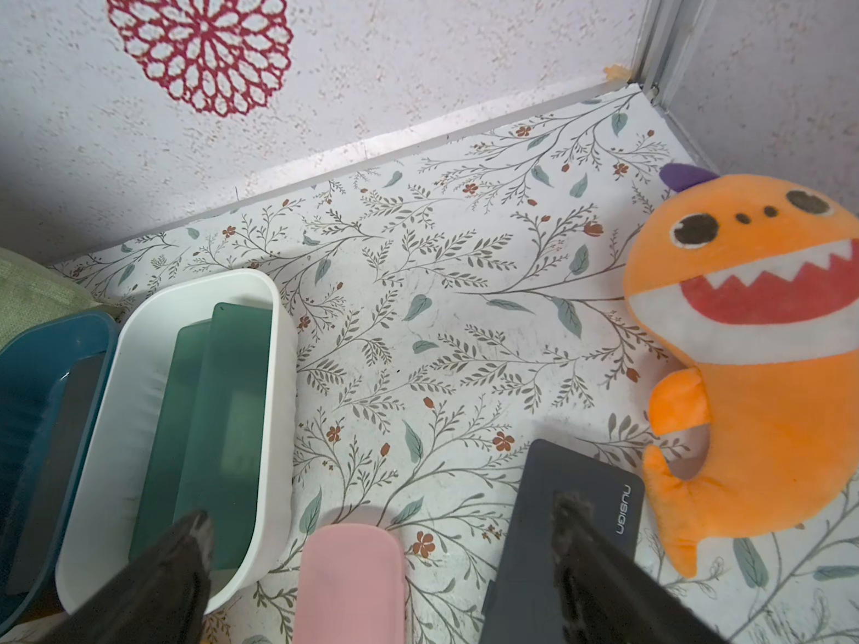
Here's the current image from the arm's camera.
- How far is the white bin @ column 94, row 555 from my fingertips?
A) 135.3 centimetres B) 30.0 centimetres C) 63.8 centimetres
- B) 30.0 centimetres
- How far is the black case @ column 523, row 600 from my fingertips?
A) 18.5 centimetres B) 9.7 centimetres
- A) 18.5 centimetres
- How far is the pink case @ column 350, row 575 from my fingertips?
A) 29.8 centimetres B) 20.6 centimetres C) 43.3 centimetres
- B) 20.6 centimetres
